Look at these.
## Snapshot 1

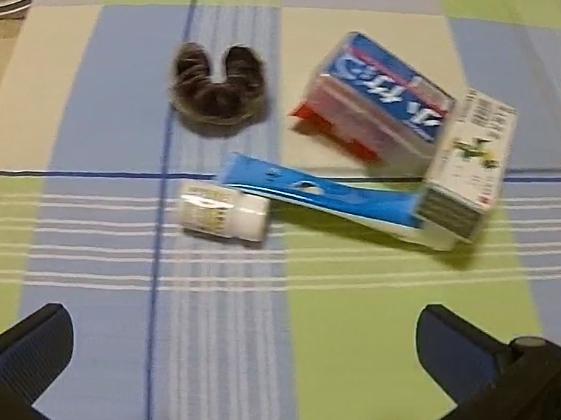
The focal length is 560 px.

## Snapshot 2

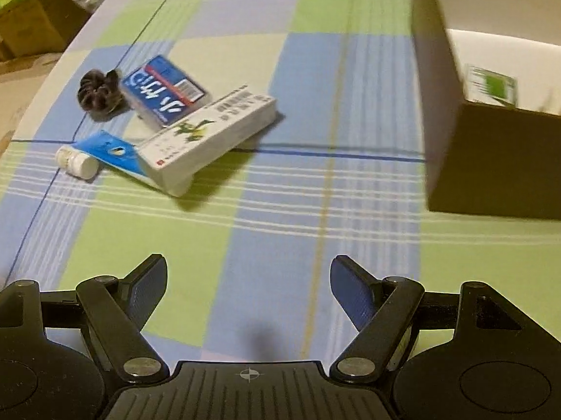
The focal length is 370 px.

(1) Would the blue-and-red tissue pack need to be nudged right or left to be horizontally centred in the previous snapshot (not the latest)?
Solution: Left.
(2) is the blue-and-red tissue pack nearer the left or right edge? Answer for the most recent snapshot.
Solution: Left.
